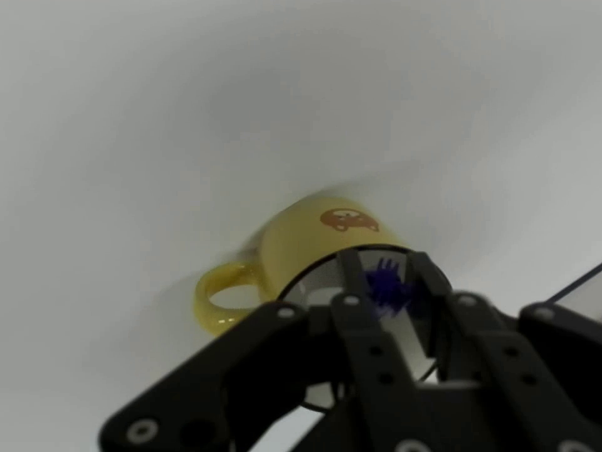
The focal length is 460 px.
What's the depth of the yellow cup at pixel [312, 235] in this frame? In millimeters, please. Digits only. 228
